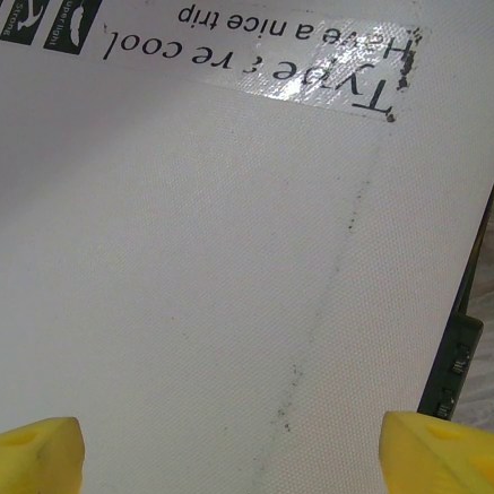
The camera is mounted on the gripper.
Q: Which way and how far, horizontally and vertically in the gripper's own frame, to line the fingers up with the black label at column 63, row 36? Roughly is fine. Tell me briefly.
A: Go 3 inches to the left and 3 inches up.
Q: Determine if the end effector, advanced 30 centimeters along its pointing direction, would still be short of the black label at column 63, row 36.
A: No.
